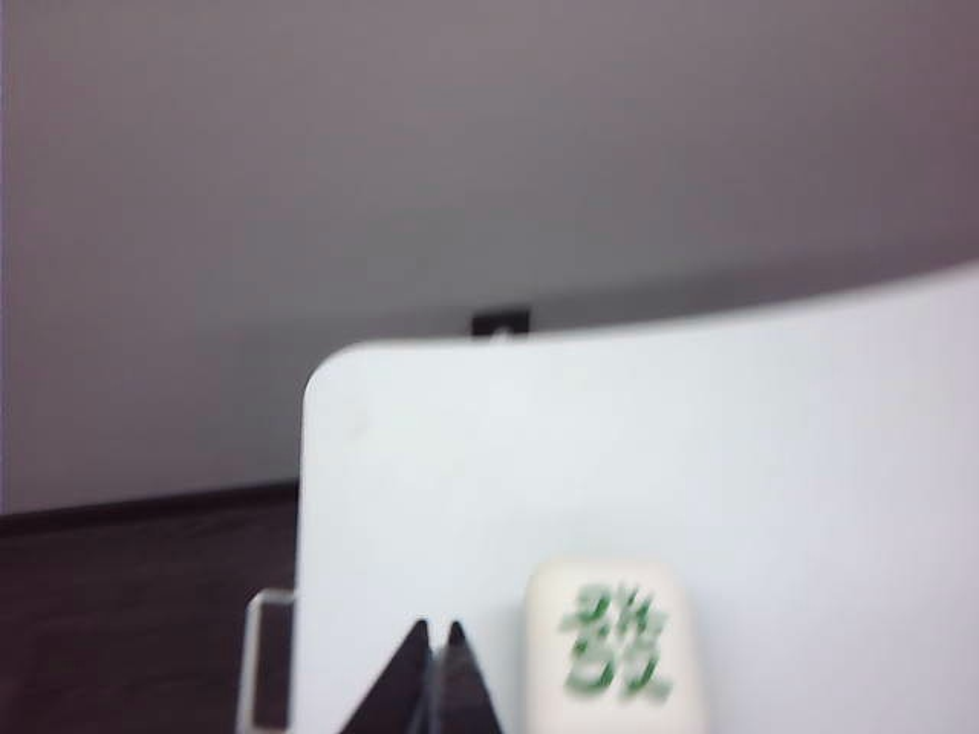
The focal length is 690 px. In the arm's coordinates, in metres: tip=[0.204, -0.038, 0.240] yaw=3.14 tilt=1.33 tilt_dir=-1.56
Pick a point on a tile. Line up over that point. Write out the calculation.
Tile: at (615, 650)
Going straight down, the gripper lands: below the image
Gap right in the image: about 0.051 m
Gap up in the image: about 0.110 m
Image right, in the arm's axes = (cos(yaw), sin(yaw)) = (cos(3.14), sin(3.14)) = (-1.000, 0.002)
Image up, in the arm's axes = (-sin(yaw), cos(yaw)) = (-0.002, -1.000)
Move = gap right * image right + gap up * image up = 0.051 * (-1.000, 0.002) + 0.110 * (-0.002, -1.000) = (-0.051, -0.110) m
New position = tip + move = (0.204, -0.038) + (-0.051, -0.110) = (0.153, -0.148) m
Distance to move = sqrt((-0.051)^2 + (-0.110)^2) = 0.121 m
Lined up before the move (within 0.02 m)? 0.121 >= 0.02, so no
